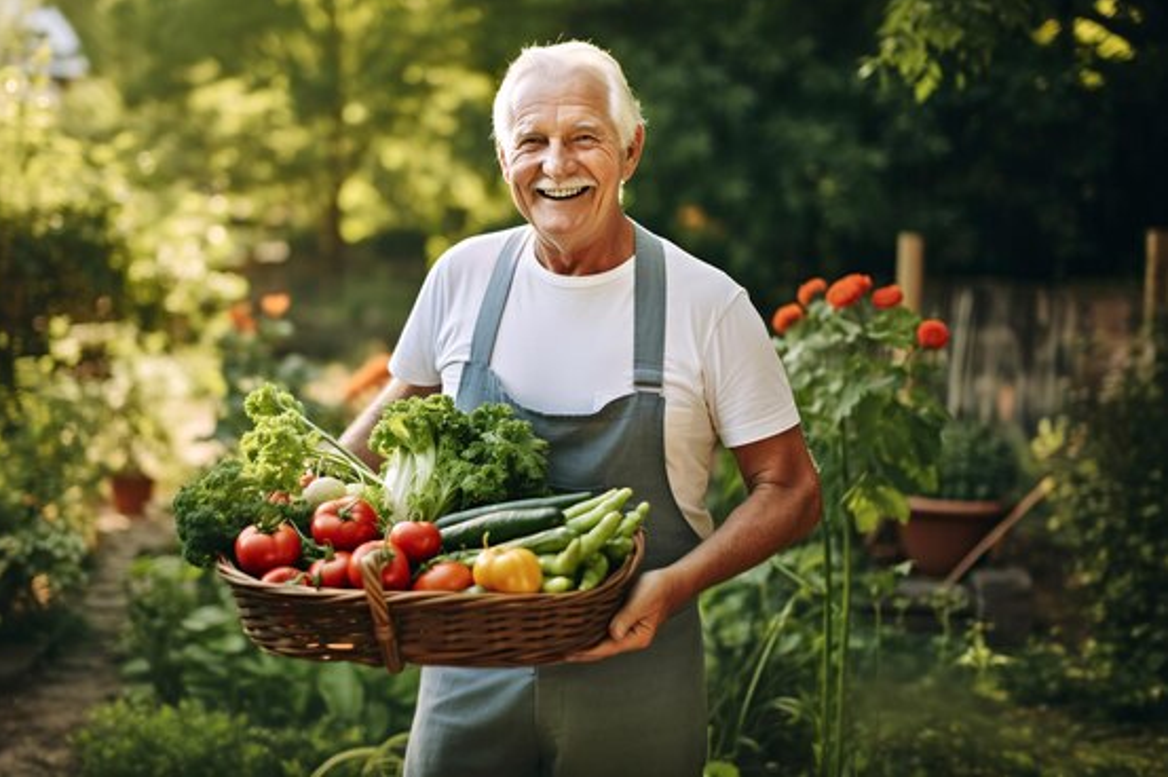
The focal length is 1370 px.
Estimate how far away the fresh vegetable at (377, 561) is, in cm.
224.0
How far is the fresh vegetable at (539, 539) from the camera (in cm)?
228.5
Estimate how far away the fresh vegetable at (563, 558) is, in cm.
222.9
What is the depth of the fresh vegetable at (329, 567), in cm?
226.6
